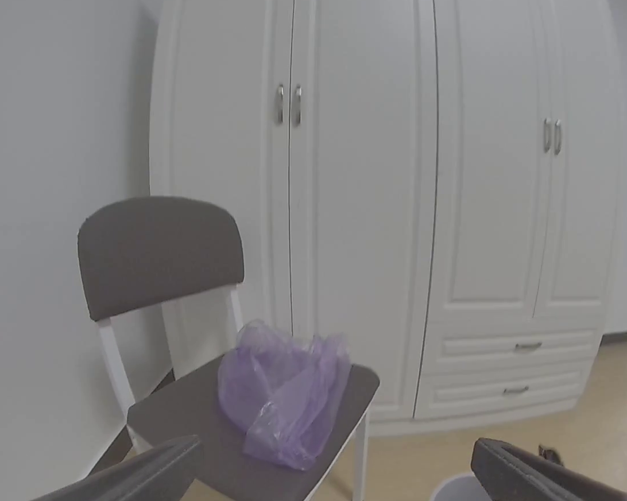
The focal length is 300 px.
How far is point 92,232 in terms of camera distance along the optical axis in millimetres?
435

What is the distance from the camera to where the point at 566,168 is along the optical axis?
0.758 m

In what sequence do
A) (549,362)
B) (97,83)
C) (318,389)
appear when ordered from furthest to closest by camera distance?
(549,362)
(97,83)
(318,389)

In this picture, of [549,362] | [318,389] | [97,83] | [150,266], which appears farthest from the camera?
[549,362]

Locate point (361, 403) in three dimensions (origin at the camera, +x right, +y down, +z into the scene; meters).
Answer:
(0.084, 0.272, 0.482)

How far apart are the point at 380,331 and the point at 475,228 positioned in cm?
41.3

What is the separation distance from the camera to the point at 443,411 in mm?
875

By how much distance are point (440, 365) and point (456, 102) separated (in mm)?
794

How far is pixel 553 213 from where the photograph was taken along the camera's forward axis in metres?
0.779

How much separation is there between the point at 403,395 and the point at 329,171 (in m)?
0.728

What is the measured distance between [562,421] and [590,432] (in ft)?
0.414

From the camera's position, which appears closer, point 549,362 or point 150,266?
point 150,266

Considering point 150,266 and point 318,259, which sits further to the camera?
point 318,259

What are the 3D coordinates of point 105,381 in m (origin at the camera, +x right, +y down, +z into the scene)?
(-0.671, 0.389, 0.782)

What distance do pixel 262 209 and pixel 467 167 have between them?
1.896 ft

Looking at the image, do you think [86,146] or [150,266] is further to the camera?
[86,146]

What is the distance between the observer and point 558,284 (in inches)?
31.80

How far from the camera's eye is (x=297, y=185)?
79.0cm

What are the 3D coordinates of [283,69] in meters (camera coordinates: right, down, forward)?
(-0.086, -0.487, 0.752)

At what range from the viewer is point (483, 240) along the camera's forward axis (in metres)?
0.797

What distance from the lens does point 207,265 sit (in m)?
0.648

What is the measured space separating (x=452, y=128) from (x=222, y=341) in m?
0.901

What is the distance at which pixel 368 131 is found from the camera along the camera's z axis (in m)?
0.768
